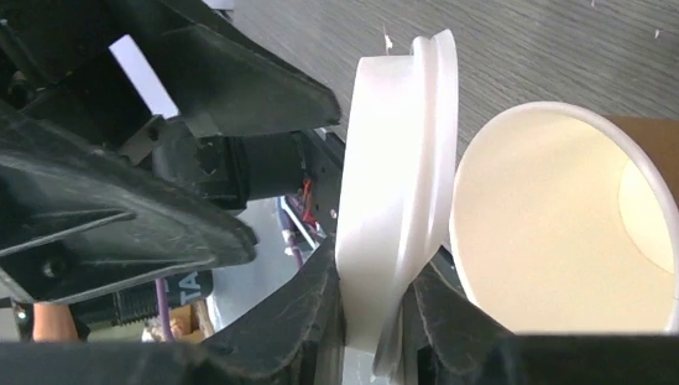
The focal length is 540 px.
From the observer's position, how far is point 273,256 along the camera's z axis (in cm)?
63.2

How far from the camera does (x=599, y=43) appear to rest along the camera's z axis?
0.23 meters

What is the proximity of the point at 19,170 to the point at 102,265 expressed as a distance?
0.04 m

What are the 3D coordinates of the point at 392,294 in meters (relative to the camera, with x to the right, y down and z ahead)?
(0.011, 0.021, 0.108)

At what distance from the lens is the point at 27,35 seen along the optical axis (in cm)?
18.5

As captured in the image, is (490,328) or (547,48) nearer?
(490,328)

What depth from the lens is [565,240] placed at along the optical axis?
19.3 centimetres

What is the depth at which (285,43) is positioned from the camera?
20.89 inches

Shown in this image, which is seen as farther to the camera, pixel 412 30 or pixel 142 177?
pixel 412 30

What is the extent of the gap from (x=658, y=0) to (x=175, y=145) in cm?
34.1

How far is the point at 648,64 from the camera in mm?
211

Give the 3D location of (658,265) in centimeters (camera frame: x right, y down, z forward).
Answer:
(12.7, 2.9, 20.2)

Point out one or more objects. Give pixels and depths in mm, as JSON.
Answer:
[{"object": "open paper cup", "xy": [609, 214], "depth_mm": 204}, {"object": "white lid", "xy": [398, 191], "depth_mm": 106}]

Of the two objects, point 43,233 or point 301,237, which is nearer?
point 43,233

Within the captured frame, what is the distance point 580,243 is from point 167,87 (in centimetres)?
17.4

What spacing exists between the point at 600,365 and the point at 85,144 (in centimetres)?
15.1

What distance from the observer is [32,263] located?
0.17 m

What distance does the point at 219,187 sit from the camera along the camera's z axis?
17.11 inches
